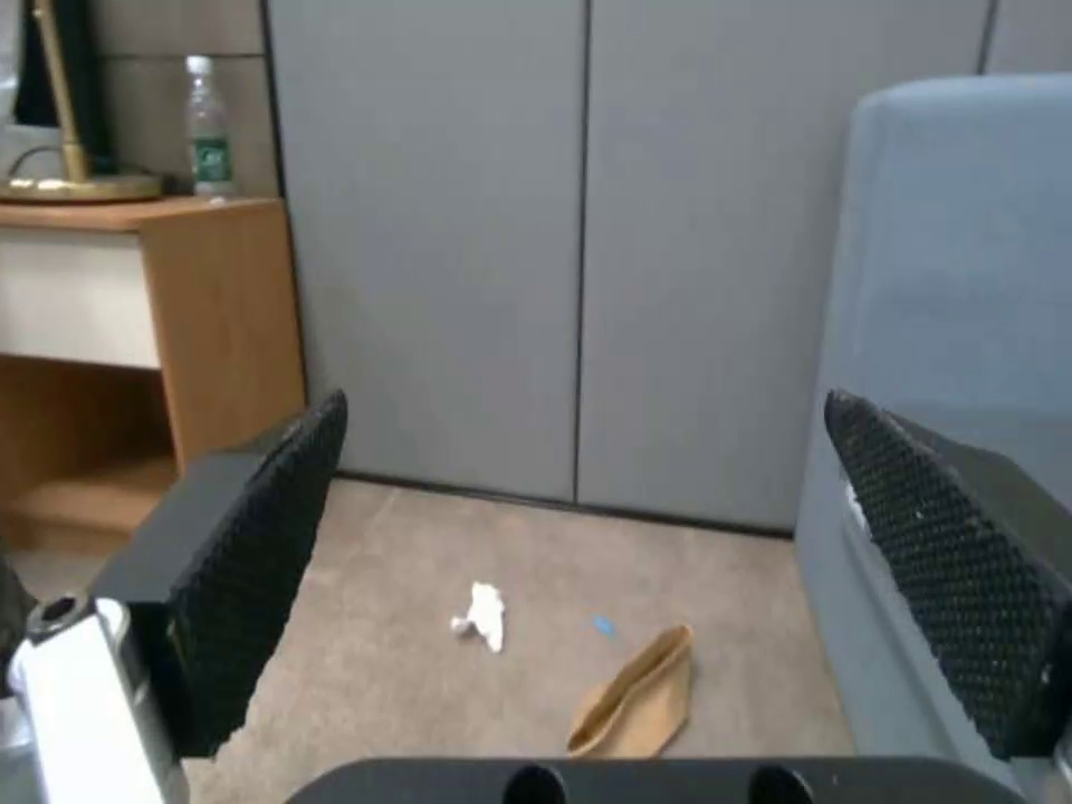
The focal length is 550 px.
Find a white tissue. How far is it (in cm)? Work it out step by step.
Position in the image: (484, 614)
Endpoints: (477, 633), (497, 590)
Span in the image = √((497 - 477)² + (633 - 590)²) = 47 px
Actual span ≈ 7.1 cm
Distance from the camera = focal length · actual span / span in the image = 550 · 7.1 / 47 = 83.1 cm
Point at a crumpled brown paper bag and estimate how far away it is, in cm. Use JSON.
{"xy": [638, 708], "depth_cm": 70.0}
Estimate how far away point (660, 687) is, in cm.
72.6
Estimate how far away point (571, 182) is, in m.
0.91
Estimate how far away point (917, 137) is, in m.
0.65
